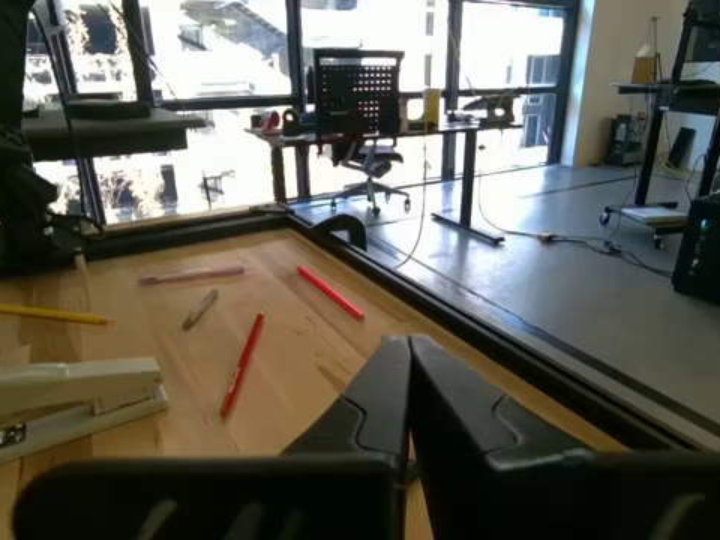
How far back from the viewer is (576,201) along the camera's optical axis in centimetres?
418.4

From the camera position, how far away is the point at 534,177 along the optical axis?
5006mm

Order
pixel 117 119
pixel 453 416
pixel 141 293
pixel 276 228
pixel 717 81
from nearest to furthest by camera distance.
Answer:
pixel 453 416
pixel 141 293
pixel 276 228
pixel 117 119
pixel 717 81

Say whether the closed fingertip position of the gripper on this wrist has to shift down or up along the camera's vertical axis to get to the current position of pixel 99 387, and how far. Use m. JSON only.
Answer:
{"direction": "down", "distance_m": 0.067}

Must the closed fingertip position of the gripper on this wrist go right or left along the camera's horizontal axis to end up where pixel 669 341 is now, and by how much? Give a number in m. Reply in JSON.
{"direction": "right", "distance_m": 1.347}

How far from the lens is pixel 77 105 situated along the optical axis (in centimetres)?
109.6

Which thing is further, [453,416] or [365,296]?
[365,296]

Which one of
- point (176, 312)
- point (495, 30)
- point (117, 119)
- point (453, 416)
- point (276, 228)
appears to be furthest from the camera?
point (495, 30)

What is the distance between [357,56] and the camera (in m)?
2.38

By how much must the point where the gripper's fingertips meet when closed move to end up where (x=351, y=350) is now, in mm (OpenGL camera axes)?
(-19, -56, -348)

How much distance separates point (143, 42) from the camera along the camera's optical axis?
1.45 metres

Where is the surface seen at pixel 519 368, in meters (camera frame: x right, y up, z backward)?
(0.136, -0.084, -0.411)

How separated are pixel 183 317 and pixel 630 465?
1.749ft

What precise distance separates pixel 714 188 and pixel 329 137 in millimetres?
2085

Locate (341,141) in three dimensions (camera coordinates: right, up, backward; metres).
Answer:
(-0.098, 0.678, -2.577)

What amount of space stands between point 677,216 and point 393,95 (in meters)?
2.20

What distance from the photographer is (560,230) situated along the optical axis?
3.48 m

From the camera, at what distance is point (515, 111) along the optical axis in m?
3.06

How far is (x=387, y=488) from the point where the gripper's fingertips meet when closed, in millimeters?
74

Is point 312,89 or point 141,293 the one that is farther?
point 312,89

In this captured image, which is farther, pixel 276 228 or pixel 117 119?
pixel 117 119

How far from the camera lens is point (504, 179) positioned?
193.96 inches

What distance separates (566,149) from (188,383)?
560.0cm

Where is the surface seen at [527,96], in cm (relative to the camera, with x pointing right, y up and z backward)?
(175.5, 181.7, -506.8)

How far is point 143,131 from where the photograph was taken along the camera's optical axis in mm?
1082

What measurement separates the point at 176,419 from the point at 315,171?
379.4cm

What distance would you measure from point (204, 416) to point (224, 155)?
11.311 feet
